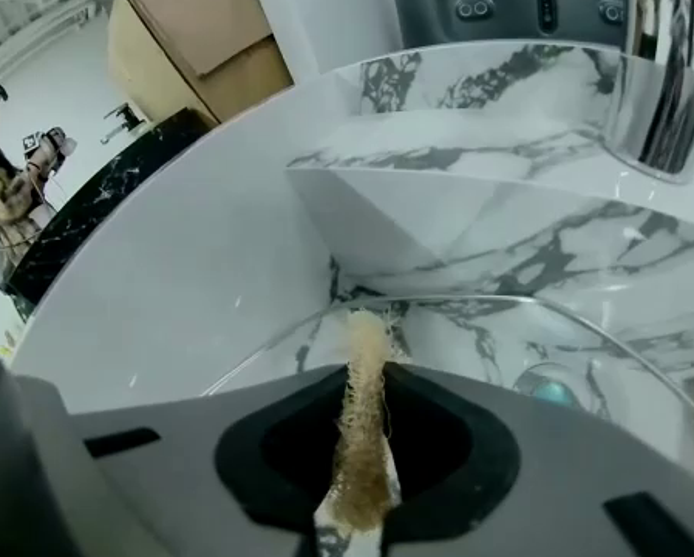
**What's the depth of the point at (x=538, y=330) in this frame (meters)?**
Estimated at 0.12 m.

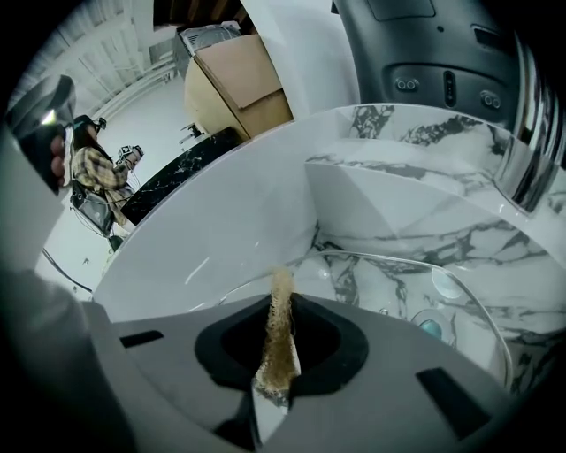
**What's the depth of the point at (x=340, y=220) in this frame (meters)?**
Estimated at 0.15 m.

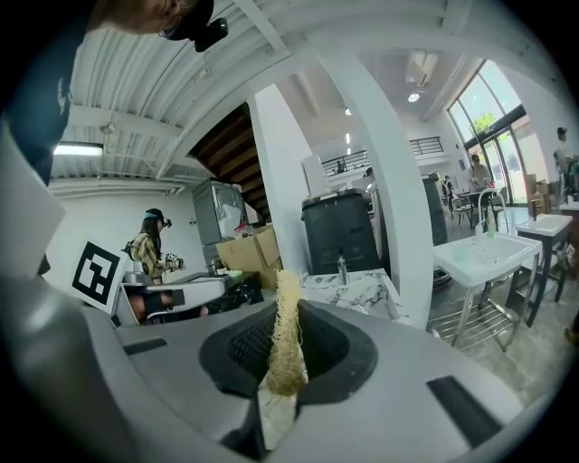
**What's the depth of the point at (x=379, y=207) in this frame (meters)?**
Estimated at 1.14 m.

